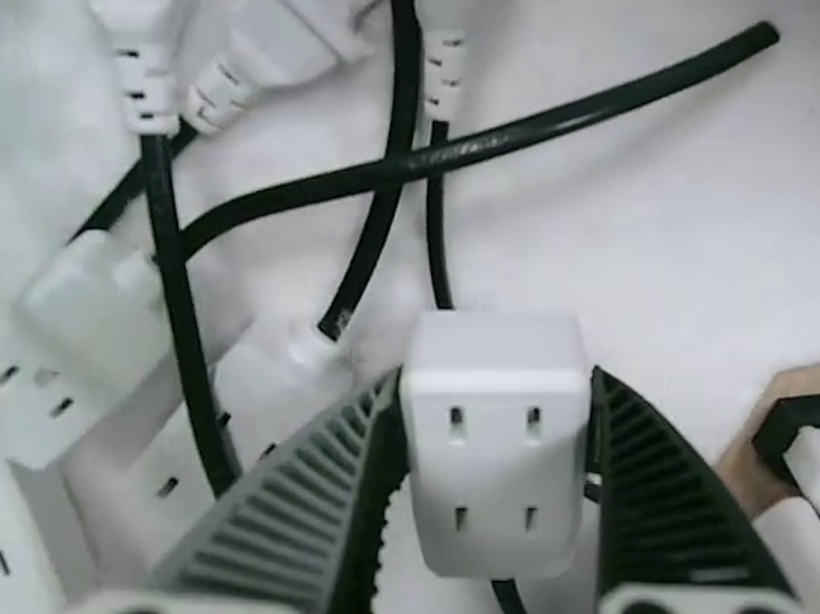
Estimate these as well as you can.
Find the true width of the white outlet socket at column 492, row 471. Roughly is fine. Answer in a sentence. A gripper closing on the white outlet socket at column 492, row 471 needs an opening of about 1 in.
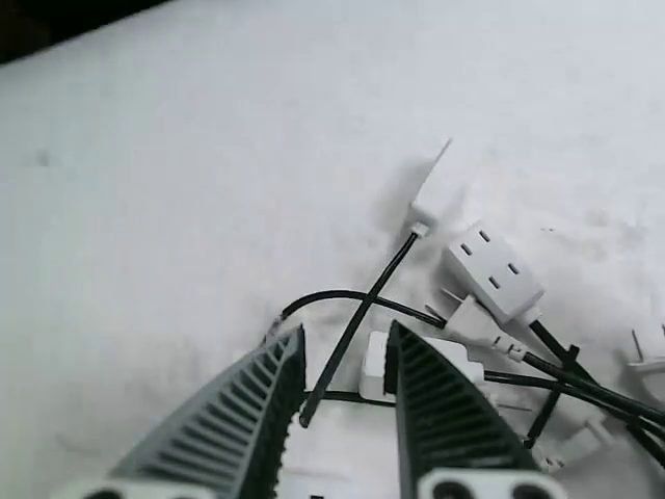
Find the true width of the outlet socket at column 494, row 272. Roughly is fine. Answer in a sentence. A gripper closing on the outlet socket at column 494, row 272 needs an opening of about 1 in.
